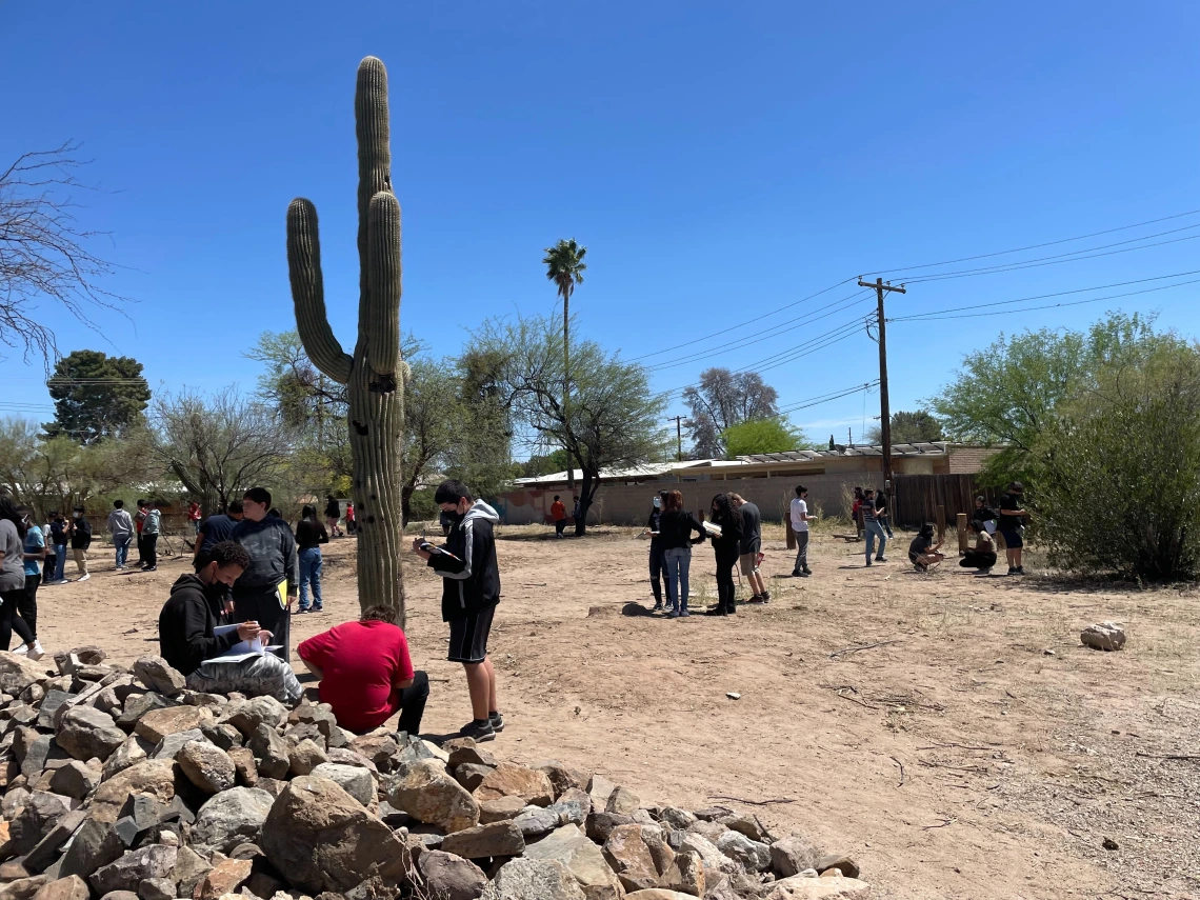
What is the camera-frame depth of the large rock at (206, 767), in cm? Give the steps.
Edge pixels: (179, 766), (235, 766)
Physical size across the view ≈ 23.6 cm
Size in the image = 235 - 179 = 56 px
Focal length ≈ 840 px
Depth = focal length * physical size / size in the image = 840 * 23.6 / 56 = 354.0 cm
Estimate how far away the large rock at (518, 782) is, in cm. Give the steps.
Edge pixels: (472, 792), (554, 797)
Physical size across the view ≈ 37.9 cm
Size in the image = sqrt((554 - 472)^2 + (797 - 792)^2) = 82 px
Depth = focal length * physical size / size in the image = 840 * 37.9 / 82 = 388.2 cm
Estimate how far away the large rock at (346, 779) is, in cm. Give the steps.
Edge pixels: (316, 766), (377, 800)
Physical size across the view ≈ 28.9 cm
Size in the image = sqrt((377 - 316)^2 + (800 - 766)^2) = 70 px
Depth = focal length * physical size / size in the image = 840 * 28.9 / 70 = 346.8 cm
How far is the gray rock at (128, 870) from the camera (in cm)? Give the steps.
Edge pixels: (92, 887), (177, 848)
Physical size across the view ≈ 32.8 cm
Size in the image = sqrt((177 - 92)^2 + (887 - 848)^2) = 94 px
Depth = focal length * physical size / size in the image = 840 * 32.8 / 94 = 293.1 cm
